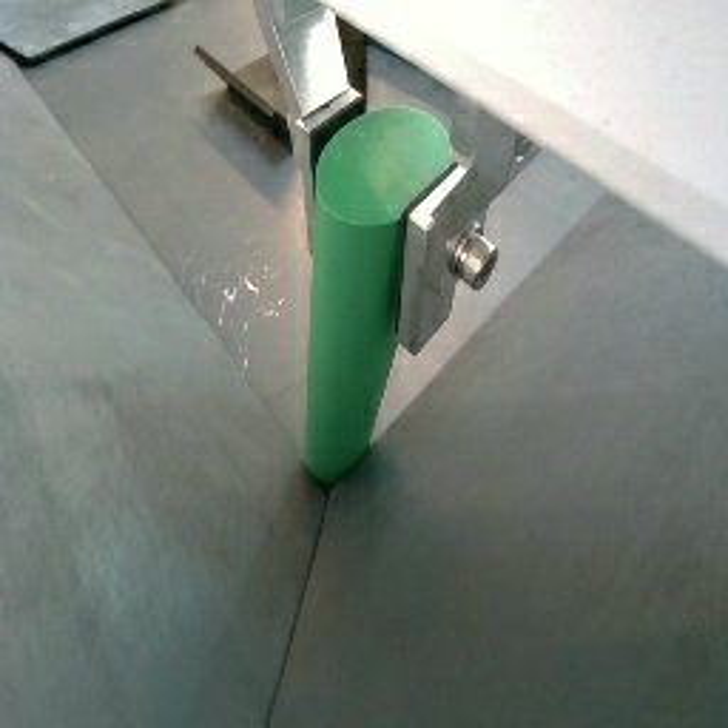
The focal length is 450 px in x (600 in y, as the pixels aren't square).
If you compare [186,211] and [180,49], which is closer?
[186,211]

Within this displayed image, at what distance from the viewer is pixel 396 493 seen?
0.183 m

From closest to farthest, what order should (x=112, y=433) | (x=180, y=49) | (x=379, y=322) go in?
(x=379, y=322) < (x=112, y=433) < (x=180, y=49)

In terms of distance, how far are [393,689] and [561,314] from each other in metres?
0.162

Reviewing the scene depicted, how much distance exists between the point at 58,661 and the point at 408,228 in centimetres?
12.0

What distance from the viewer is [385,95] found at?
42.3cm

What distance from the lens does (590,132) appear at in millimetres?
70

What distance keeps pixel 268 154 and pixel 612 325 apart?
0.299 meters

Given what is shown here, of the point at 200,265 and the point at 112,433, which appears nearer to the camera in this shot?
the point at 112,433

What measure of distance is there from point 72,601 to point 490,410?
6.08 inches

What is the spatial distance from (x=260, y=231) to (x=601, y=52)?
0.295m

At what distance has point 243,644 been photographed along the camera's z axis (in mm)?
142

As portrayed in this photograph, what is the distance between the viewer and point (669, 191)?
6.4 cm

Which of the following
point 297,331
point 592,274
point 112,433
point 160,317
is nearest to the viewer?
point 112,433

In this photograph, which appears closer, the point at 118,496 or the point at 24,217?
the point at 118,496

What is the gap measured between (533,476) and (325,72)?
0.360 feet

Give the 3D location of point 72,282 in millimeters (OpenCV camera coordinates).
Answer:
(-146, -31, 226)

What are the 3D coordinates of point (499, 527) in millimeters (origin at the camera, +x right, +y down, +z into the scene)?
(42, 36, 130)

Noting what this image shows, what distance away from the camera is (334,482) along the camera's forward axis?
225 mm

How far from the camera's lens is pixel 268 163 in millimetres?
377

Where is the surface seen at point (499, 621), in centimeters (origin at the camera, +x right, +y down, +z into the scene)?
(3.4, 4.6, 10.5)

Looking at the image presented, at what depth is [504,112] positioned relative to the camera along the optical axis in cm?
7.8

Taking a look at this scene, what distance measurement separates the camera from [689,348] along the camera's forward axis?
13.9 cm
